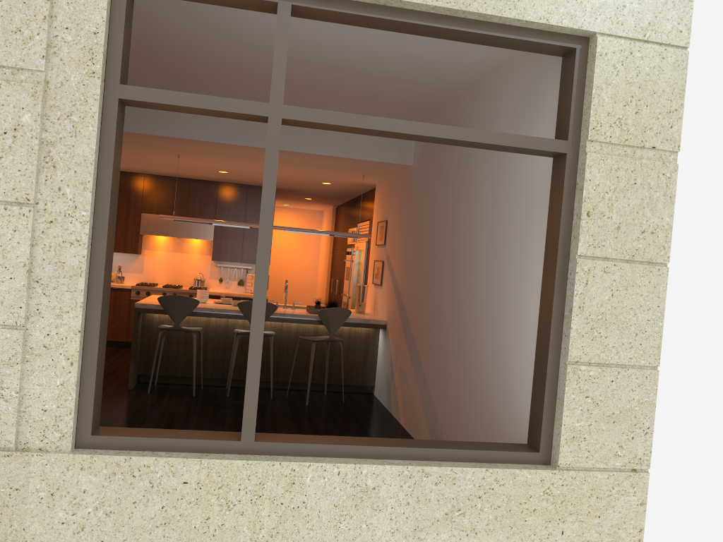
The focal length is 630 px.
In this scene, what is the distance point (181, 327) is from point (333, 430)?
2.00 metres

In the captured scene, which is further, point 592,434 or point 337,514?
point 592,434

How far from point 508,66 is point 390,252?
3.23m

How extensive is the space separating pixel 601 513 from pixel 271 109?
8.55ft

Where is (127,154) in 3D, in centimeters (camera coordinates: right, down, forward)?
(-282, -140, 756)

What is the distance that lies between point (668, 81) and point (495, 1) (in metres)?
1.00

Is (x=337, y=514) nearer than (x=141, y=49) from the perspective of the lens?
Yes

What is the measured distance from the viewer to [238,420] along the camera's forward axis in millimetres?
5753

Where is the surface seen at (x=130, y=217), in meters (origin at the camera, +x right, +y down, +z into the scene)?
(-3.44, -0.81, 9.35)

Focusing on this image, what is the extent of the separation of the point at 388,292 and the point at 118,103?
4575mm

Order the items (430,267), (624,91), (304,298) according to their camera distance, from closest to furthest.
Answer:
1. (624,91)
2. (430,267)
3. (304,298)

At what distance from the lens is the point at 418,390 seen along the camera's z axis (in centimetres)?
564

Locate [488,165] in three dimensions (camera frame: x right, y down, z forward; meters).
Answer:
(0.90, -0.75, 4.42)

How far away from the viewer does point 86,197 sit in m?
2.78

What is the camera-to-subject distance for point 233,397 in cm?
662

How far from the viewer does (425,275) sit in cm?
572

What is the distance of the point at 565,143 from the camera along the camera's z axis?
3.19 m

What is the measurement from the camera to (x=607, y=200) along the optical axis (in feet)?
10.3

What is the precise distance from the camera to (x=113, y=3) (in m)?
2.82

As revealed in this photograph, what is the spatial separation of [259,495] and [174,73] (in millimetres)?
3787

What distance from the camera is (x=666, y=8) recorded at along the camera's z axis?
3.18 m

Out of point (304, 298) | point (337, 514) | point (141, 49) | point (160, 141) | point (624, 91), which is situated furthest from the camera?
point (304, 298)
